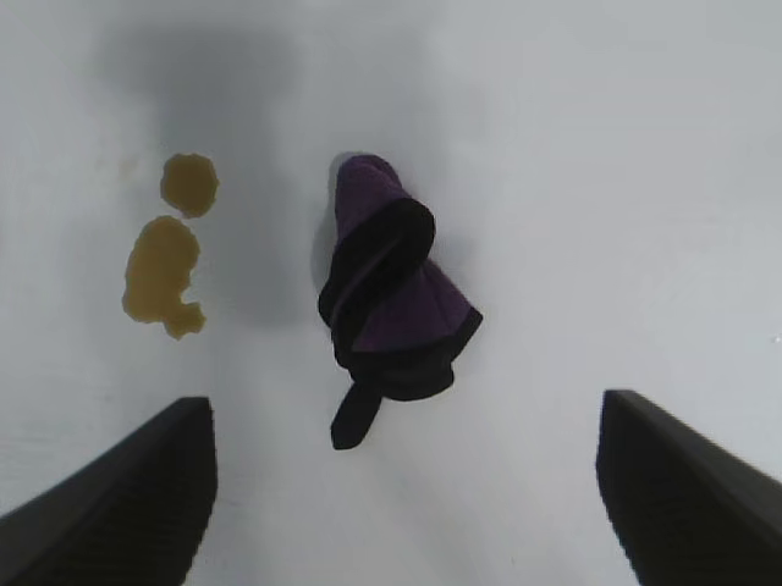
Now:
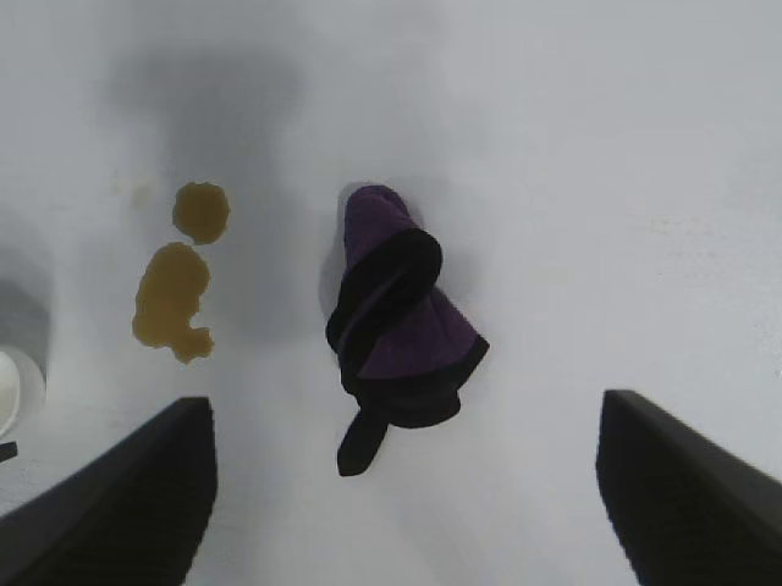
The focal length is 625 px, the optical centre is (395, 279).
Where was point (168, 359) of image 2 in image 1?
[159, 334]
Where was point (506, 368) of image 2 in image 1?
[500, 339]
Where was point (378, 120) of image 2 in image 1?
[369, 88]
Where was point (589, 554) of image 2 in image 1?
[583, 523]
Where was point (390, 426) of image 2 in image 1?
[384, 399]
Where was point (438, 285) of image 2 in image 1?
[430, 256]
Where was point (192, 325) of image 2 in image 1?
[183, 300]
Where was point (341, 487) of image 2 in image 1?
[334, 461]
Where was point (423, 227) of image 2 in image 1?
[415, 198]
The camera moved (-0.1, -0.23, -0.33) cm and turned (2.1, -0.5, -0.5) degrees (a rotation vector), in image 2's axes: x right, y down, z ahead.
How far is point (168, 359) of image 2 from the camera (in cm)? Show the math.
Match in image 1: (159, 334)
Lens distortion: small
With the camera's turn undone = (159, 334) rotated by (-2.1, 0.5, 0.5) degrees = (164, 355)
Shift in x = 164 - 168 = -4 px, too small to triangulate
Estimated depth ≈ 32.4 cm
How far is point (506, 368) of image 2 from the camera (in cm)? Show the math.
Match in image 1: (500, 339)
Lens distortion: small
With the camera's turn undone = (500, 339) rotated by (-2.1, 0.5, 0.5) degrees = (505, 363)
Shift in y = 363 - 368 = -5 px, too small to triangulate
Estimated depth ≈ 28.5 cm
